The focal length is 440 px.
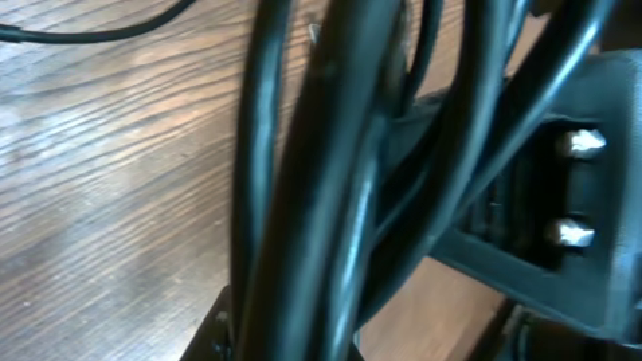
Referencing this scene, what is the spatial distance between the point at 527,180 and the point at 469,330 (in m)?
0.379

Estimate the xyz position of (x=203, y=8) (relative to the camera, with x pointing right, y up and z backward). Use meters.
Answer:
(-0.079, 0.115, -0.281)

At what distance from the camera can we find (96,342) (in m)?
0.224

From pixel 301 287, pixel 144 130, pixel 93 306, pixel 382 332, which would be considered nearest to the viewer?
pixel 301 287

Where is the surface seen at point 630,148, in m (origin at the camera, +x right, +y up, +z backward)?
(0.064, 0.007, -0.095)

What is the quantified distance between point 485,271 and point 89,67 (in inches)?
8.80

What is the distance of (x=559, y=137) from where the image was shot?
104 mm

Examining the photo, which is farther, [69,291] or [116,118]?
[116,118]

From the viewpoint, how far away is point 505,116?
8.1 centimetres

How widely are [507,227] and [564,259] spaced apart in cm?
1.4

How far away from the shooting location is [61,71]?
0.220m

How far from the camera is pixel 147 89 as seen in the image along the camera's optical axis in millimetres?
252

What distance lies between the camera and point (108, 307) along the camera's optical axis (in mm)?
229

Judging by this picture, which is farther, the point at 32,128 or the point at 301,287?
the point at 32,128

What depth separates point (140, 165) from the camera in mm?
246

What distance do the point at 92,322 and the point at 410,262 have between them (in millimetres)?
204

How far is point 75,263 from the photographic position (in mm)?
220

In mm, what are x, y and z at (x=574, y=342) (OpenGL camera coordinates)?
(216, -139, -400)

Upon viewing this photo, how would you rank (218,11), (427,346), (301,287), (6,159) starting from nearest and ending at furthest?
1. (301,287)
2. (6,159)
3. (218,11)
4. (427,346)

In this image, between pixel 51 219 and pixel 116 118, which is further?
pixel 116 118

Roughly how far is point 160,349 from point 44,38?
18.3cm

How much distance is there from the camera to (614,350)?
36.6 cm

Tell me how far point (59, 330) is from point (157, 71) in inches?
6.02
